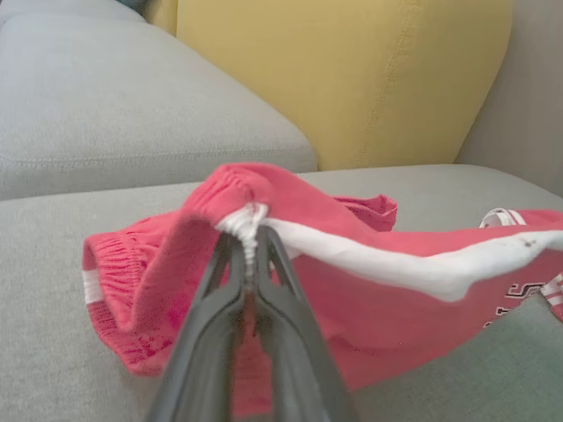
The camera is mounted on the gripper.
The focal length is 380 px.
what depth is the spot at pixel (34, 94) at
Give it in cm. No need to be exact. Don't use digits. Fifty-nine centimetres.
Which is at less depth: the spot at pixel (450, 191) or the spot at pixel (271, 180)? The spot at pixel (271, 180).
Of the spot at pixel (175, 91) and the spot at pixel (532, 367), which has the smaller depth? The spot at pixel (532, 367).
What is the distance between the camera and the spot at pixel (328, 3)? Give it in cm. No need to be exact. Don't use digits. Seventy-three centimetres.
